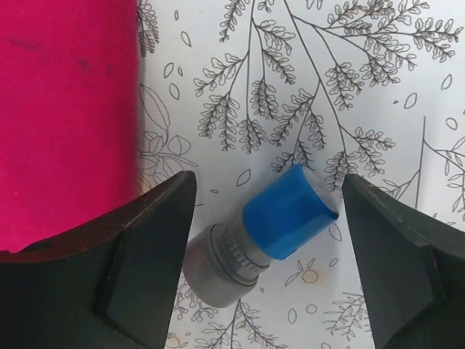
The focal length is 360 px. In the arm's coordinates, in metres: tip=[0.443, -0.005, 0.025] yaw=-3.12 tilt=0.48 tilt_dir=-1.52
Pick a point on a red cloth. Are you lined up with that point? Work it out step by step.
Red cloth: pixel (64, 68)
Spot straight below the gripper: (268, 179)
Offset right in the picture ≈ -0.070 m
Offset up in the picture ≈ 0.049 m
Picture right, in the arm's axes = (cos(yaw), sin(yaw)) = (cos(-3.12), sin(-3.12)) = (-1.000, -0.022)
Picture up, in the arm's axes = (-sin(yaw), cos(yaw)) = (0.022, -1.000)
Move = offset right × picture right + offset up × picture up = -0.070 × (-1.000, -0.022) + 0.049 × (0.022, -1.000) = (0.071, -0.047) m
Goal = tip + move = (0.443, -0.005) + (0.071, -0.047) = (0.514, -0.052) m
Length of the move = √(0.071² + (-0.047)²) = 0.085 m
Lined up (within 0.02 m)? 0.085 ≥ 0.02, so no
